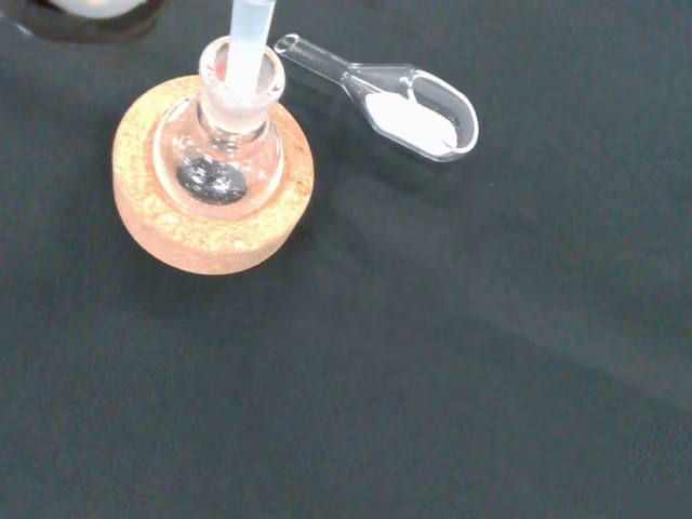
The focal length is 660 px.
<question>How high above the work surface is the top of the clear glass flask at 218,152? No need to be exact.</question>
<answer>0.09 metres</answer>
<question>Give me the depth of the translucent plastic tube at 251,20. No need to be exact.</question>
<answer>0.19 metres</answer>
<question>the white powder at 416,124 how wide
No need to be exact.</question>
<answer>0.02 metres</answer>
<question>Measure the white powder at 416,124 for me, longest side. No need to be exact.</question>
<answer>0.05 metres</answer>
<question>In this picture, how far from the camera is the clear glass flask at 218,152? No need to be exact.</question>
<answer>0.24 metres</answer>
